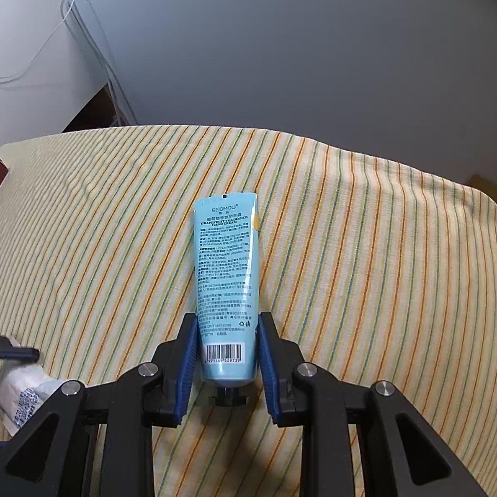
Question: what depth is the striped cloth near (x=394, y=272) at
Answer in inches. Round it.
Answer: 5in.

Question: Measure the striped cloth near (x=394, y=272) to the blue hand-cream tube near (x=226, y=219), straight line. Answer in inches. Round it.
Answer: 4in.

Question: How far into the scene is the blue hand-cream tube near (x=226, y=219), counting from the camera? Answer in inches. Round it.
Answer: 5in.

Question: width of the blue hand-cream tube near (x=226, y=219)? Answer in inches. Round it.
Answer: 1in.

